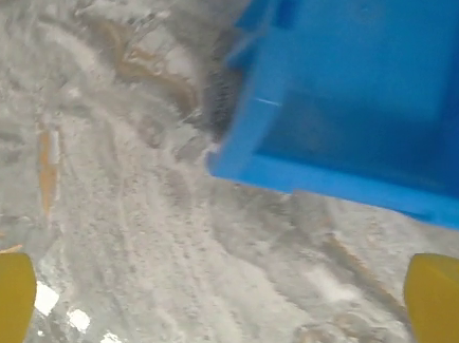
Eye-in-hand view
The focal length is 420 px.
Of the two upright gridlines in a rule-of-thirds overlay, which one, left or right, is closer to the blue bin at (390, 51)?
right
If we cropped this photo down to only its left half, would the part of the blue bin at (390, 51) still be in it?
no
